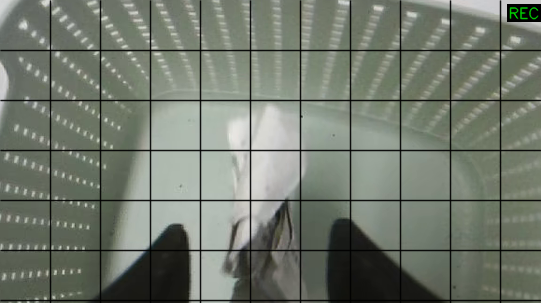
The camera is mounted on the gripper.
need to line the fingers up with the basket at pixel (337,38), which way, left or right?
Right
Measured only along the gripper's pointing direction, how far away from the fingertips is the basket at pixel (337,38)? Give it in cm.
Approx. 6.8 centimeters
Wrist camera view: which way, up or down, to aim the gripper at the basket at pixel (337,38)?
Up
